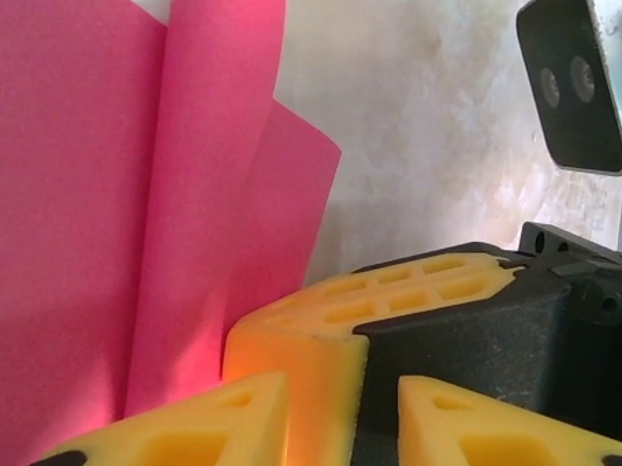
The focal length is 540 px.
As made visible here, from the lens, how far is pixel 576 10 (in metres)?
0.097

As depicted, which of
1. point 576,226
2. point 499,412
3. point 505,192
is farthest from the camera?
point 576,226

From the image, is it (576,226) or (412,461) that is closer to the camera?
(412,461)

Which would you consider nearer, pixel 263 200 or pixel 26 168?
pixel 26 168

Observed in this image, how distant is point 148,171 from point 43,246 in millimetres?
23

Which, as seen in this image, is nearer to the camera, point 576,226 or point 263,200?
point 263,200

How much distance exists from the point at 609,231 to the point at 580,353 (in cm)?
40.5

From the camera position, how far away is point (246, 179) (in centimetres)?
11.9

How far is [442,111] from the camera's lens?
188mm

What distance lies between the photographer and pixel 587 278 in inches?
3.72

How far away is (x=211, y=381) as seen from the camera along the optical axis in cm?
11.5

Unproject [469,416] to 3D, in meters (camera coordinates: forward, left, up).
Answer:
(0.074, -0.022, -0.025)

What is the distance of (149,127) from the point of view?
101mm

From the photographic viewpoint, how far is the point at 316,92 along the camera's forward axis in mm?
135

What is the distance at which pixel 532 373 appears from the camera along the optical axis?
0.092 meters

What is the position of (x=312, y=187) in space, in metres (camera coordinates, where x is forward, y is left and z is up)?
(0.139, 0.000, 0.012)

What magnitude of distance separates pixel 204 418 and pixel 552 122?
10.3 centimetres

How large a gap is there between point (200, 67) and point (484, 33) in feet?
0.494

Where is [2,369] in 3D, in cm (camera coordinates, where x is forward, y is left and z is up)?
(8.8, 4.8, -2.1)

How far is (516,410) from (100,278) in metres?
0.072

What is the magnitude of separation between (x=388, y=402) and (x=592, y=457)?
0.035m

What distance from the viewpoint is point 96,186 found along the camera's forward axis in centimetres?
9.5

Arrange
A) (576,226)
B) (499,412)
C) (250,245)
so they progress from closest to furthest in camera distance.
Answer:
(499,412), (250,245), (576,226)
